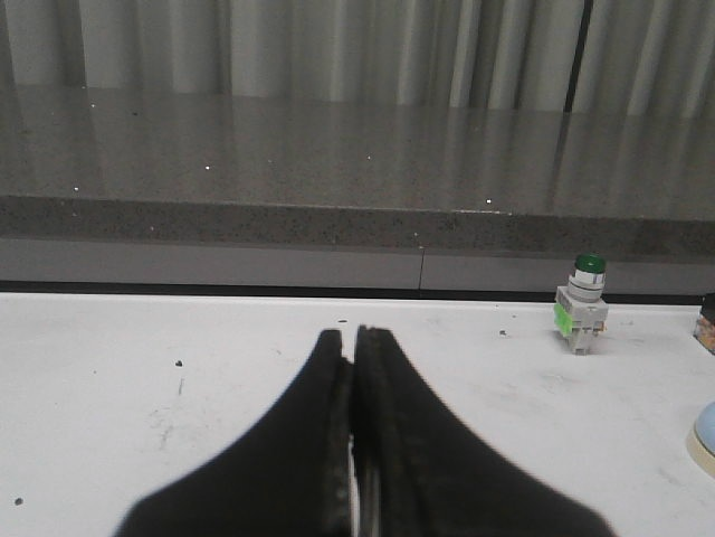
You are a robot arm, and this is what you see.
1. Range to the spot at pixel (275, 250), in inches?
Around 20.6 inches.
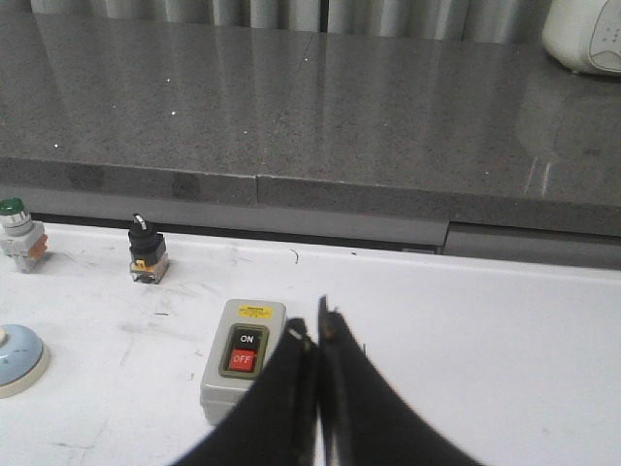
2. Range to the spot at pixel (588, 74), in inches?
Around 33.3 inches.
